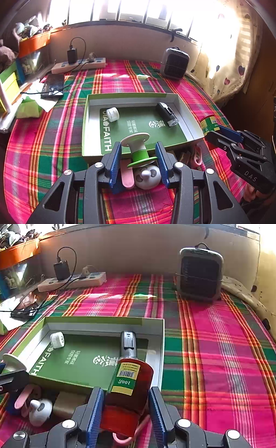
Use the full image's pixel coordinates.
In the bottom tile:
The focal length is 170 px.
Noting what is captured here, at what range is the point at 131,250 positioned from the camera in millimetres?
557

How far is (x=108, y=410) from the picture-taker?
0.101m

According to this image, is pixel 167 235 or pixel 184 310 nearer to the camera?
pixel 184 310

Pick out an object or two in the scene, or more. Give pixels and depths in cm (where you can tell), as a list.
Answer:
- box (162, 341)
- dark red bottle (129, 393): 10.7 cm
- beige block (65, 407): 17.0 cm

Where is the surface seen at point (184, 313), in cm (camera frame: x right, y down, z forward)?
(10.3, -5.0, 35.7)

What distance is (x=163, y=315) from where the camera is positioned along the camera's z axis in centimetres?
35.3

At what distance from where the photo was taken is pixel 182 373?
0.229m

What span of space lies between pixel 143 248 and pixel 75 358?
47.1 centimetres

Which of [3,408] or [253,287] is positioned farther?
[253,287]

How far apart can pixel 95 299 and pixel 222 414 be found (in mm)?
386

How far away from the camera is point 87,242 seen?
1.860 ft

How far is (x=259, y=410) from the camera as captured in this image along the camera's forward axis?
168 mm

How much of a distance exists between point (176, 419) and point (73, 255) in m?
0.711

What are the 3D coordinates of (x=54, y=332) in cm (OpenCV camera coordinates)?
(-17.3, -1.1, 31.8)

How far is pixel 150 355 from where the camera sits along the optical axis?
0.844 feet

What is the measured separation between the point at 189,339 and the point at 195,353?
0.035m

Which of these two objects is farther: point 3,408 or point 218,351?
point 218,351

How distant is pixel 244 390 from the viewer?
0.198m
